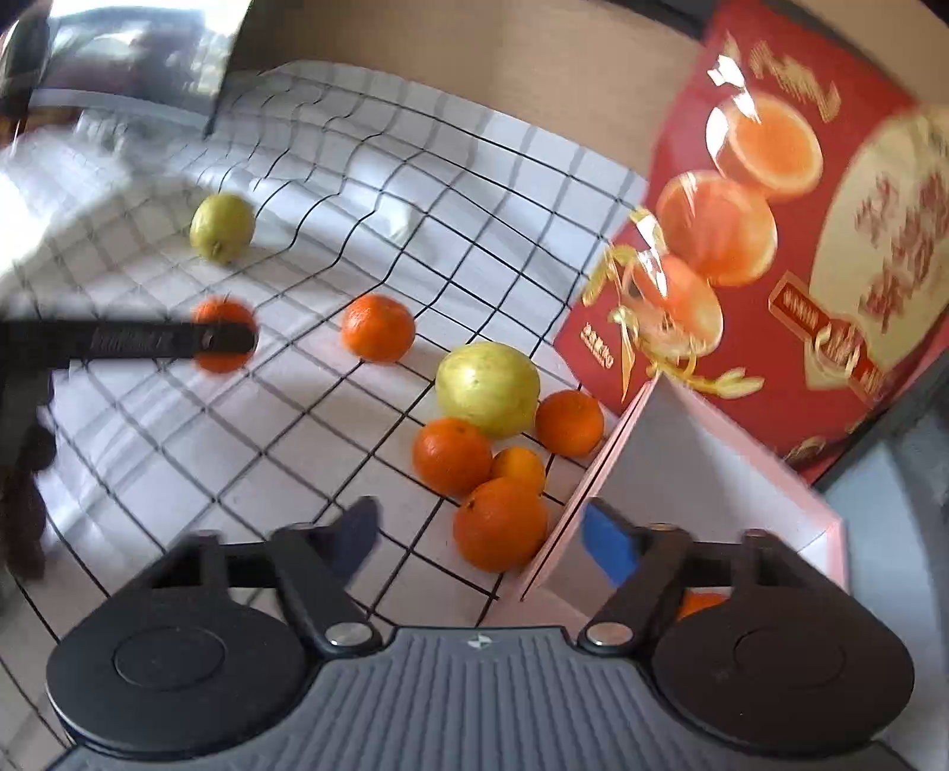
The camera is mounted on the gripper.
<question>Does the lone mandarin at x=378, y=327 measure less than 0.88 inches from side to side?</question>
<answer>No</answer>
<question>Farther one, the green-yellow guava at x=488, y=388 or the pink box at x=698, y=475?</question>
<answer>The pink box</answer>
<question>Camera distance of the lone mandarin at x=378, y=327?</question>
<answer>27.0 centimeters</answer>
